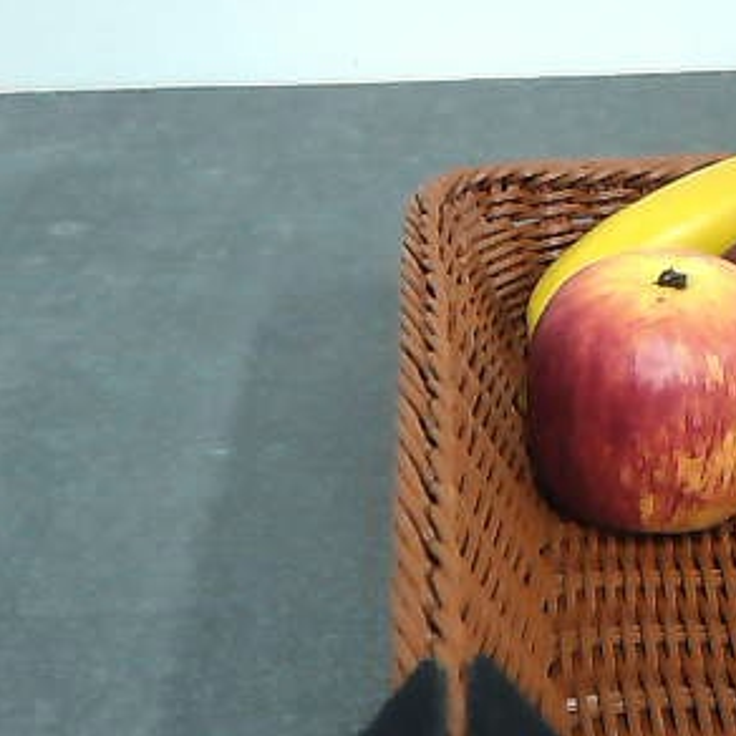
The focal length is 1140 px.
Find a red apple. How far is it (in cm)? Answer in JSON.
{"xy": [659, 354], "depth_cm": 27.8}
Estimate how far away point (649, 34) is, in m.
0.703
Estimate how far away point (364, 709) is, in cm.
27.9
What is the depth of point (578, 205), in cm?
41.2
